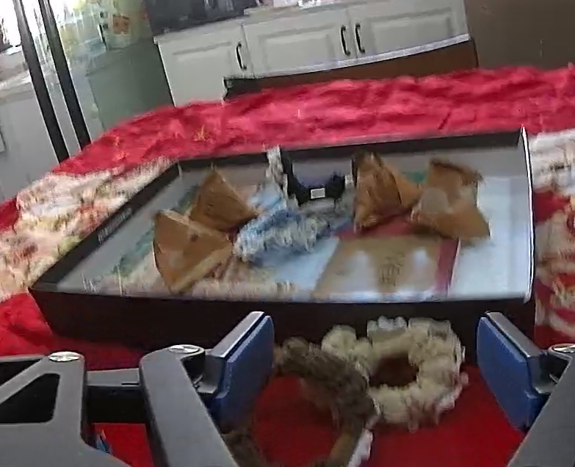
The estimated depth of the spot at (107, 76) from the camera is 219 centimeters.
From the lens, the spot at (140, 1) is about 231 centimeters away.
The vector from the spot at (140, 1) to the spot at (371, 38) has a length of 116 centimeters.
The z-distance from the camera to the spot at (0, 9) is 323 centimeters.
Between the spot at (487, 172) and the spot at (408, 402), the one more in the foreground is the spot at (408, 402).
